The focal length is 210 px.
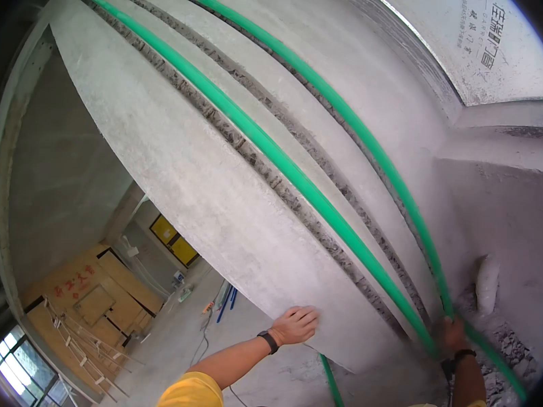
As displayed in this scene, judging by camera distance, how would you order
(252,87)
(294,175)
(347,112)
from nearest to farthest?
(294,175) < (347,112) < (252,87)

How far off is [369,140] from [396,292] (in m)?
0.301

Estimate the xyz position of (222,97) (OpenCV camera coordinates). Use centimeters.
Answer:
(-7.6, -16.8, 29.3)

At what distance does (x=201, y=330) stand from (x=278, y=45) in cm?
240.8

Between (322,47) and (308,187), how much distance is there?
0.311 metres

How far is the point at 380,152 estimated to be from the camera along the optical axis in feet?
1.168

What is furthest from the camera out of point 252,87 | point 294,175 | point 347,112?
point 252,87

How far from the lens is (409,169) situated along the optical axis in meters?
0.390

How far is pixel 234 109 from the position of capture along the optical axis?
0.295 meters

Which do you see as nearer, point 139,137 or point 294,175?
point 294,175

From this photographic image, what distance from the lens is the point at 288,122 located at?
0.410 m

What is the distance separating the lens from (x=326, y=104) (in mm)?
398

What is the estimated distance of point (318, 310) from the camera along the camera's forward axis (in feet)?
1.553

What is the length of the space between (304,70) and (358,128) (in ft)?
0.504

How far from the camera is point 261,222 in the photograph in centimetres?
43.2

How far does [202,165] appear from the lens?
1.351 ft

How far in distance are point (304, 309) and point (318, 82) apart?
0.498 meters

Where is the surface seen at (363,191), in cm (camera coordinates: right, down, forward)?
(19.2, -2.6, 40.7)

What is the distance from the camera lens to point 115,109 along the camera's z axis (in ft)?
1.253

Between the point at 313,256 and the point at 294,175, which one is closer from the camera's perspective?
the point at 294,175

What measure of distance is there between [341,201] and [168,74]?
1.634ft

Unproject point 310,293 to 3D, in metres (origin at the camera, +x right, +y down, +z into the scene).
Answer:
(0.095, 0.217, 0.465)
